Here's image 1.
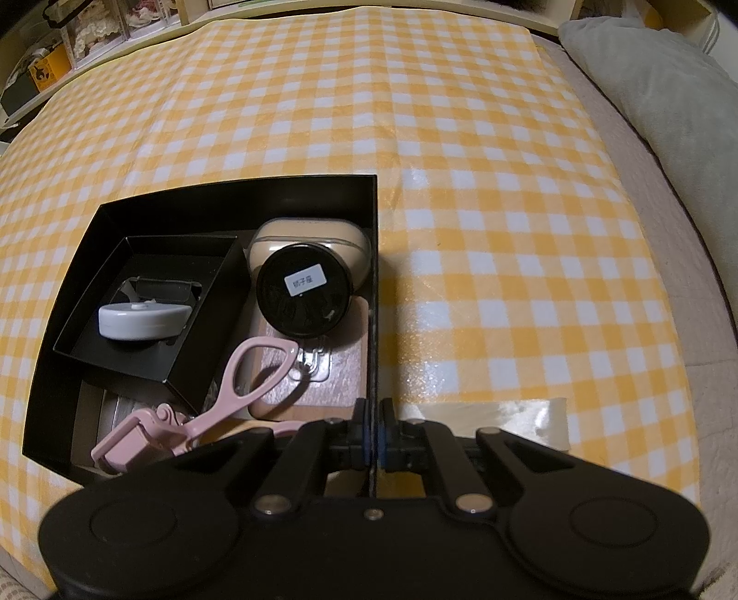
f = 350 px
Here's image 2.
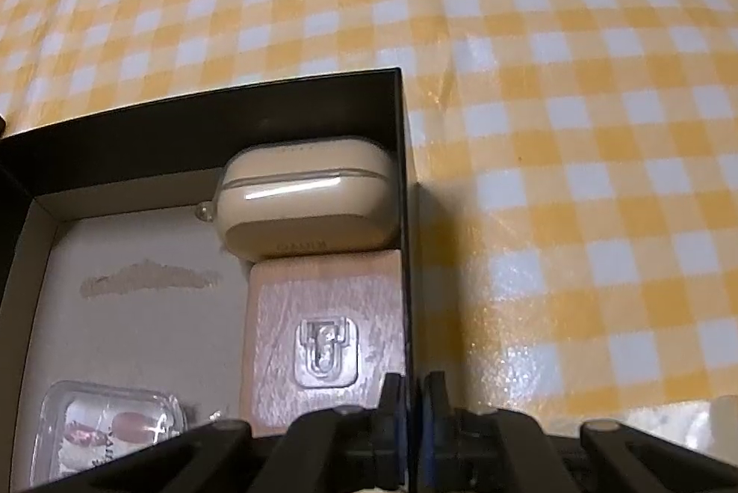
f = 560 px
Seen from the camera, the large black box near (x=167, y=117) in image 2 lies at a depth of twenty centimetres.
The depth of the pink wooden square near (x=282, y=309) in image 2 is twenty centimetres.
